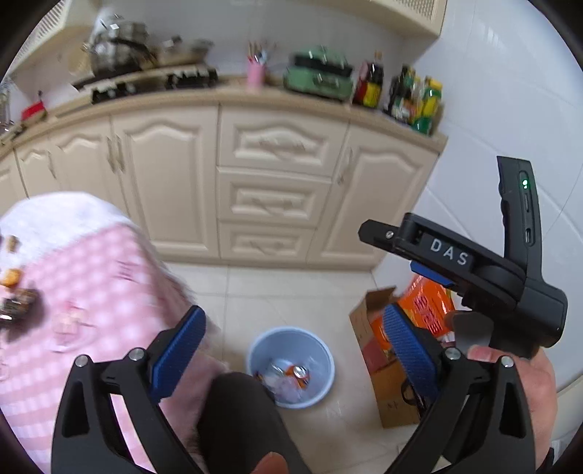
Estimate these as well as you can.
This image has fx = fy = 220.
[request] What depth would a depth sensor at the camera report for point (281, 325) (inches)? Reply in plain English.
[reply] Its depth is about 36.3 inches.
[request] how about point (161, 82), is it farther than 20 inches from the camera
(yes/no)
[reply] Yes
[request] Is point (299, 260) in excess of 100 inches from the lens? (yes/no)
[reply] No
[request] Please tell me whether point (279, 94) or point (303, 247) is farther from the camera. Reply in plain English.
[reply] Point (303, 247) is the more distant one.
